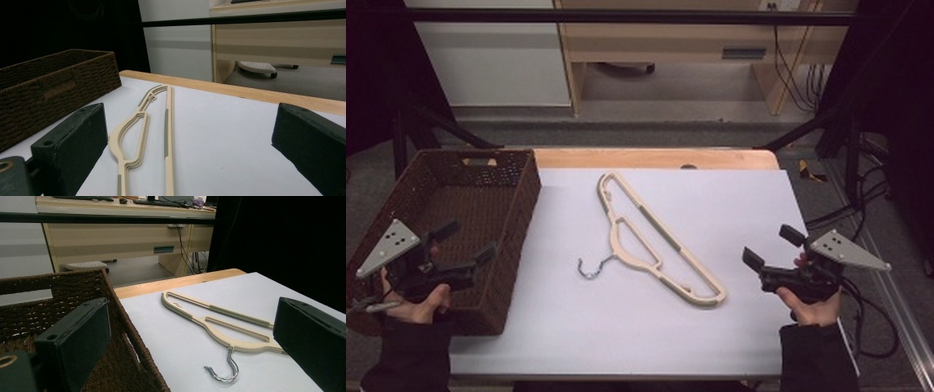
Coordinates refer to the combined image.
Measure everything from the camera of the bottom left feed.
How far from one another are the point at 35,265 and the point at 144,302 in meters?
1.119

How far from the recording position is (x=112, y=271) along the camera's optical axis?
6.535 ft

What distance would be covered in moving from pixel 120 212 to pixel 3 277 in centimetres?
84.9

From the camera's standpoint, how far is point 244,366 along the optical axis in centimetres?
32.7

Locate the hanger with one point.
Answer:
(228,340)

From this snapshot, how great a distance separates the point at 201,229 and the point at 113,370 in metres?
1.701

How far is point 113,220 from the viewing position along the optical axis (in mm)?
1019

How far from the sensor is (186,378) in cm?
29.3

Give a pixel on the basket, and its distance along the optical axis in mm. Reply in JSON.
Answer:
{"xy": [121, 322], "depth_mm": 234}

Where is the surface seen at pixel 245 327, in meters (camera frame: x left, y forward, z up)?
(-0.169, 0.415, -0.079)

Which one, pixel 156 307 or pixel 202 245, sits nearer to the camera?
pixel 156 307

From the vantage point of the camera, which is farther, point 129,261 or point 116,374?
point 129,261

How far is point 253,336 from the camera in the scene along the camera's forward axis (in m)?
0.400

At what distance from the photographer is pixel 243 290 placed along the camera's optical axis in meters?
0.590

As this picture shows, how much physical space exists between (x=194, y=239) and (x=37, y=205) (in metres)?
1.258

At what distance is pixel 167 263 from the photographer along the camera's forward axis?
2157 millimetres

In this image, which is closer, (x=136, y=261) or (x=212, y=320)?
(x=212, y=320)

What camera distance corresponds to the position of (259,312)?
19.18 inches

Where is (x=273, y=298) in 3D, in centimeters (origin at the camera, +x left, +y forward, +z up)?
(-32.1, 56.3, -1.4)
